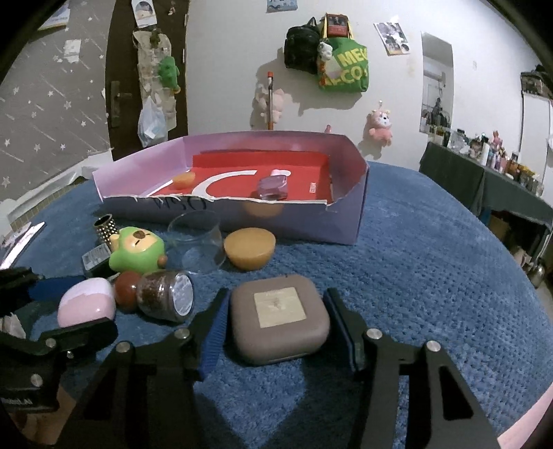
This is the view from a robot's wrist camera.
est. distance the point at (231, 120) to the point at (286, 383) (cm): 163
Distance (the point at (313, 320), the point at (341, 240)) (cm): 9
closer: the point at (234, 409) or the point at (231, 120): point at (234, 409)
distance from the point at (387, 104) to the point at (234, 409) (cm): 165
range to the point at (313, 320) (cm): 9
